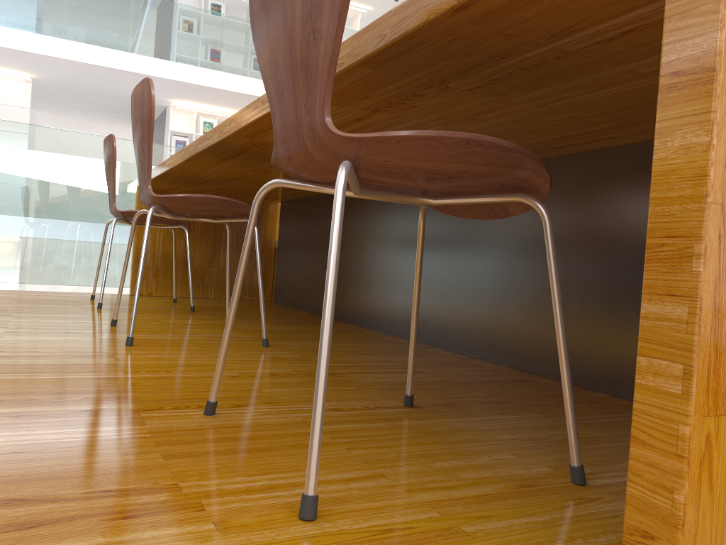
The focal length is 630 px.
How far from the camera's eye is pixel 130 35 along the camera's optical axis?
24.9 feet

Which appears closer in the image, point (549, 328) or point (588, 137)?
point (588, 137)

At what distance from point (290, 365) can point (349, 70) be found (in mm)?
731

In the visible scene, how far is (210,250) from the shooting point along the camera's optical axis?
134 inches

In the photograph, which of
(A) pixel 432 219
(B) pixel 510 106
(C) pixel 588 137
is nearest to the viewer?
(B) pixel 510 106

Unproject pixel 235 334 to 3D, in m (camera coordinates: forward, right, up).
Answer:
(1.97, -0.40, -0.19)

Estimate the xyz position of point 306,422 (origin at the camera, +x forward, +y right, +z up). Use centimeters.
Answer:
(97, -9, -23)

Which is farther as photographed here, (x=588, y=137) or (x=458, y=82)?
(x=588, y=137)

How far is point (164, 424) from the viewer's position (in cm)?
90

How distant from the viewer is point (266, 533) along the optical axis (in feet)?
1.88

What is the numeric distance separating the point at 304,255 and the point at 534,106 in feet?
6.68

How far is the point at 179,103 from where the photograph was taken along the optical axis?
8.98 meters

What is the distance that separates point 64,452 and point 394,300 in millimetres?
1589

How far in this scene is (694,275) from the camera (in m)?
0.44

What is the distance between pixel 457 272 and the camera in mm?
1930

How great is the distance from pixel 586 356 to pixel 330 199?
5.31ft

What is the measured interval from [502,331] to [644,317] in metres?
1.27

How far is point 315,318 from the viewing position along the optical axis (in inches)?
106

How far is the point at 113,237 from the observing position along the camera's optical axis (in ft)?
10.6

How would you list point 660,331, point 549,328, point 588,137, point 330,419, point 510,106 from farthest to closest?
point 549,328
point 588,137
point 510,106
point 330,419
point 660,331

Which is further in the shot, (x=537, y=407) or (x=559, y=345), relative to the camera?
(x=537, y=407)

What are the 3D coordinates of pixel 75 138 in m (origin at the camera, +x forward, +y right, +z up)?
(3.12, -1.43, 0.67)

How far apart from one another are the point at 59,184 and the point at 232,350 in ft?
6.40
